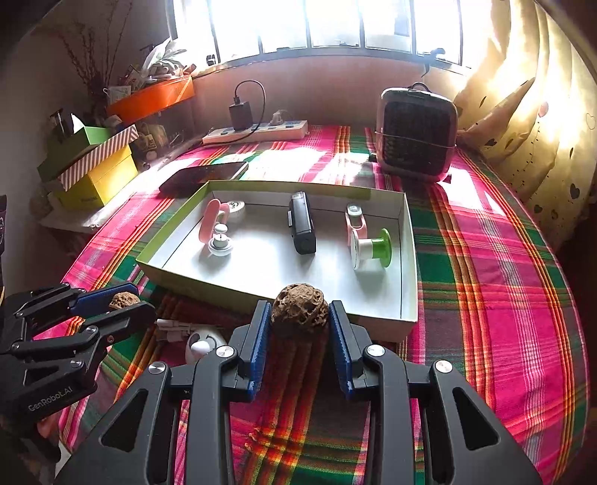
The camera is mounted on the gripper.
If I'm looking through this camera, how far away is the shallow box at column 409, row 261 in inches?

6.7

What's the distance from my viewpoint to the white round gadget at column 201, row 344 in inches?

5.4

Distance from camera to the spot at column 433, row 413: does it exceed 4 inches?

nope

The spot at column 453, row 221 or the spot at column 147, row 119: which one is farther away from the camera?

spot at column 147, row 119

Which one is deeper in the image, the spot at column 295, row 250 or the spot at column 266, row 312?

spot at column 295, row 250

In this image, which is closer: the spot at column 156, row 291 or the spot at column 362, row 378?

spot at column 362, row 378

